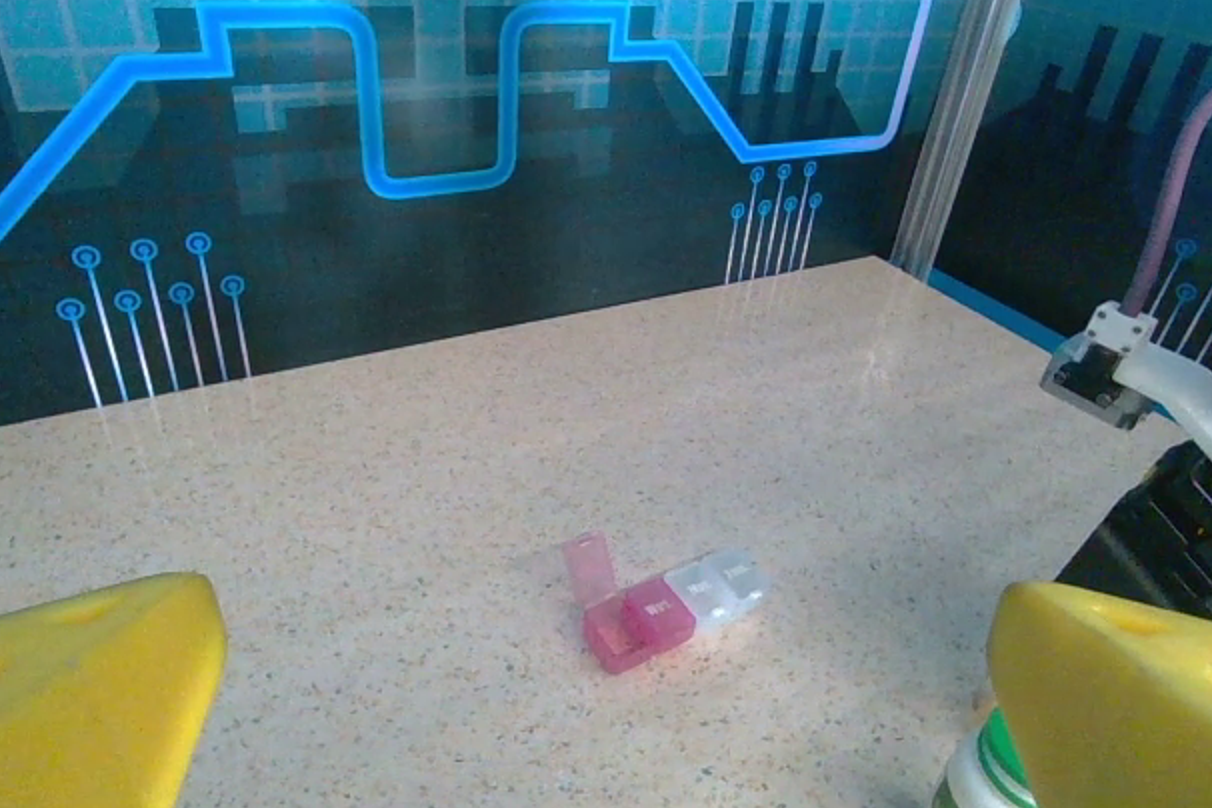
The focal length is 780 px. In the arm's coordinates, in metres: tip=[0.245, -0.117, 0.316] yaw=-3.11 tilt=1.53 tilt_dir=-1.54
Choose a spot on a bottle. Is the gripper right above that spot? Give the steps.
Bottle: at (985, 781)
Spot straight below the gripper: below the picture
Offset right in the picture ≈ 0.171 m
Offset up in the picture ≈ 0.118 m
Picture right, in the arm's axes = (cos(yaw), sin(yaw)) = (cos(-3.11), sin(-3.11)) = (-1.000, -0.032)
Picture up, in the arm's axes = (-sin(yaw), cos(yaw)) = (0.032, -1.000)
Move = offset right × picture right + offset up × picture up = 0.171 × (-1.000, -0.032) + 0.118 × (0.032, -1.000) = (-0.167, -0.123) m
New position = tip + move = (0.245, -0.117) + (-0.167, -0.123) = (0.078, -0.240) m
Distance to move = √((-0.167)² + (-0.123)²) = 0.207 m
Lined up (within 0.02 m)? 0.207 ≥ 0.02, so no
